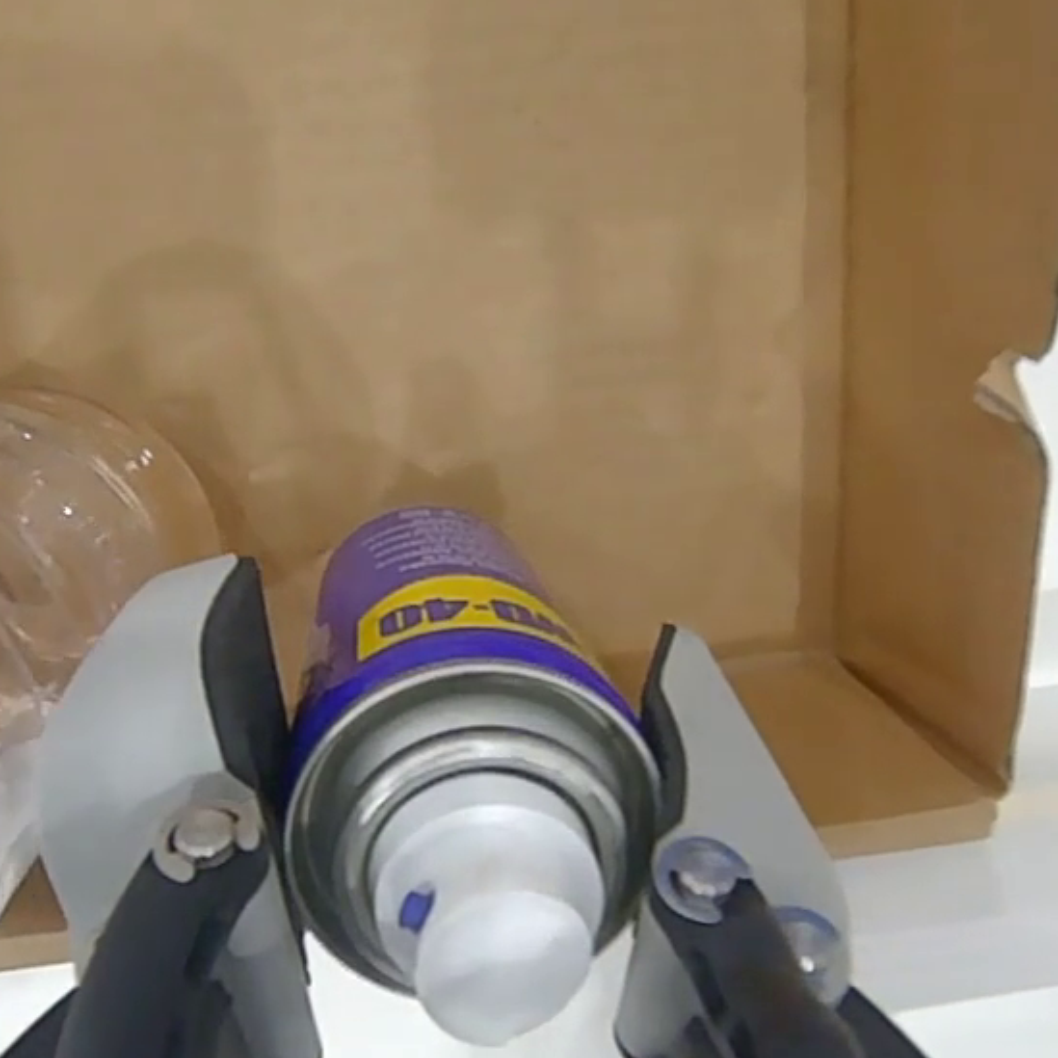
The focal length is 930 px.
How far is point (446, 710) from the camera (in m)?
0.106
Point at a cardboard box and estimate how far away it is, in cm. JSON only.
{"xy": [534, 78], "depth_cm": 17.1}
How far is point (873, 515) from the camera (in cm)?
19.0
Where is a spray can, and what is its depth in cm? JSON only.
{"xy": [475, 785], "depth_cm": 10.1}
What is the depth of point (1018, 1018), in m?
0.265
